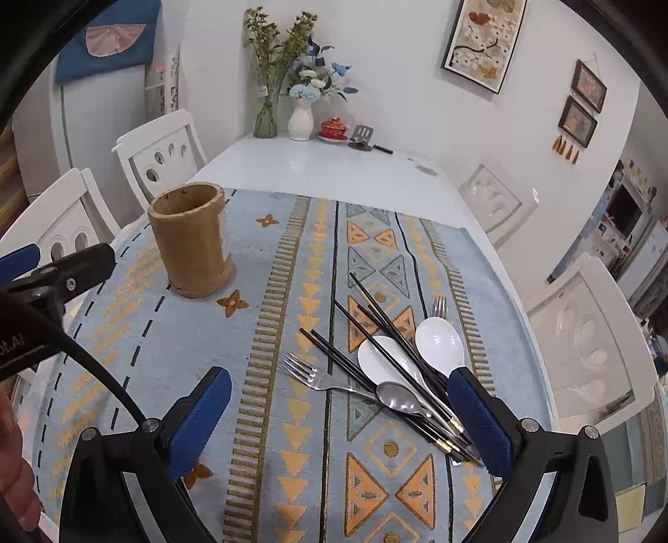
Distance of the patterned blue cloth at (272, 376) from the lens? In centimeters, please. Approx. 25.7 cm.
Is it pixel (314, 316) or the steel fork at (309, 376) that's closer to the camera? The steel fork at (309, 376).
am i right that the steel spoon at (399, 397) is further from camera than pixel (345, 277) No.
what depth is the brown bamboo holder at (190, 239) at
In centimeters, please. Approx. 24.1 cm.
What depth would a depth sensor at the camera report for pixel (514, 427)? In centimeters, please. Approx. 6.0 cm.
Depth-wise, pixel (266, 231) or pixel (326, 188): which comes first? Pixel (266, 231).
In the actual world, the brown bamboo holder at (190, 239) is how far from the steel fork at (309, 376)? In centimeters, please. Approx. 19.6 cm.
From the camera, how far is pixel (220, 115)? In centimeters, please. Approx. 68.4 cm.
